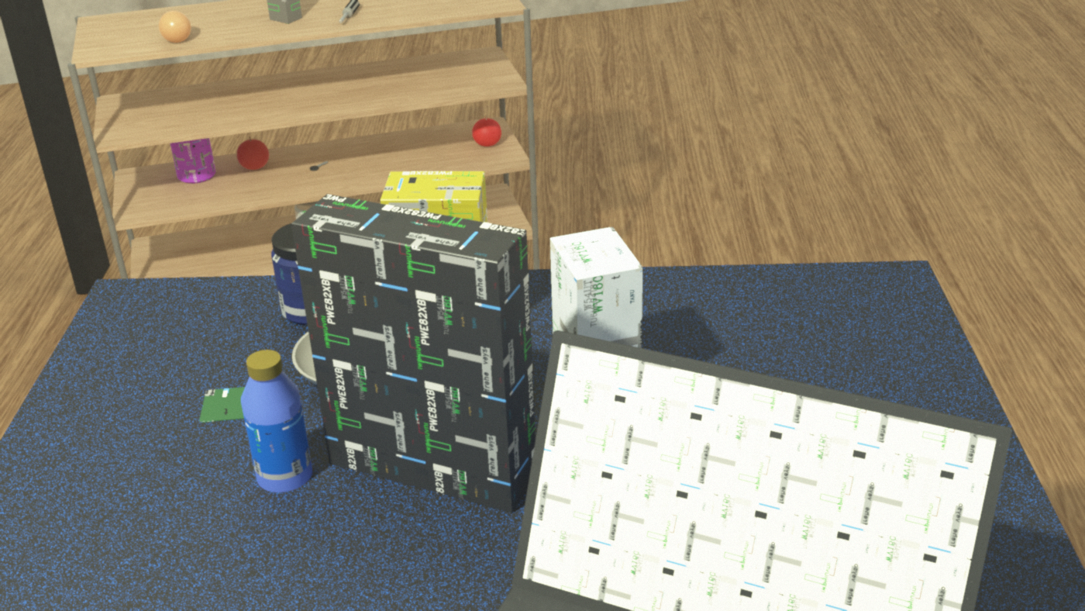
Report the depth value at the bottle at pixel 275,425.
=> 1.101 m
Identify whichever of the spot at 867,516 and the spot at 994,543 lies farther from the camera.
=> the spot at 994,543
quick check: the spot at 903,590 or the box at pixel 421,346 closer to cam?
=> the spot at 903,590
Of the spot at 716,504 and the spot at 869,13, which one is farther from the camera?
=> the spot at 869,13
